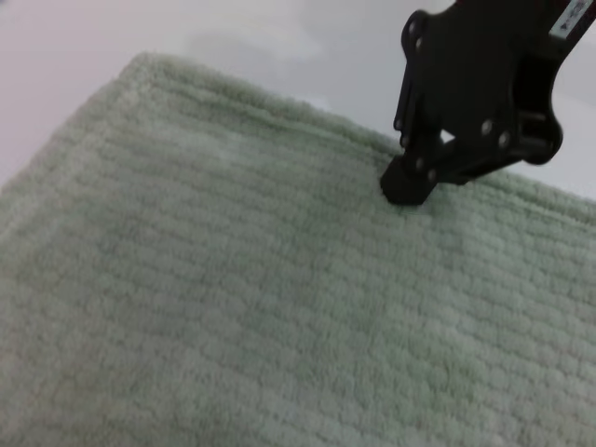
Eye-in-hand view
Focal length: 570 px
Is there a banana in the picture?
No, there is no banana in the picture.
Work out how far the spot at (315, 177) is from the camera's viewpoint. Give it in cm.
Roughly 27.6 cm from the viewpoint.
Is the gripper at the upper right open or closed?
The gripper looks closed, with its tips together at the fabric's edge.
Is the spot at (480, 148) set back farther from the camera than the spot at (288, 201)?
No.
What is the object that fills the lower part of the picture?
It is a pale green textured cloth, like a towel or blanket.
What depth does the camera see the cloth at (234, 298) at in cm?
Around 23.4 cm.
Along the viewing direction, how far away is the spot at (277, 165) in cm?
27.9 cm or so.
